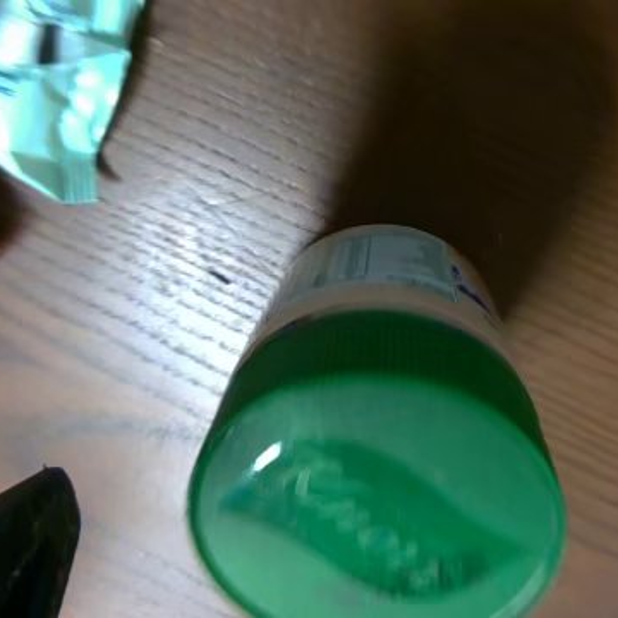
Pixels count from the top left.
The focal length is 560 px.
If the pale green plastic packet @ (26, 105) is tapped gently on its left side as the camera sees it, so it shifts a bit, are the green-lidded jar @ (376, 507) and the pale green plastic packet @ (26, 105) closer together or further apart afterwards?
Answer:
closer together
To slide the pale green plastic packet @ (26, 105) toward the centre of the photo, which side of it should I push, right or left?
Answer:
left
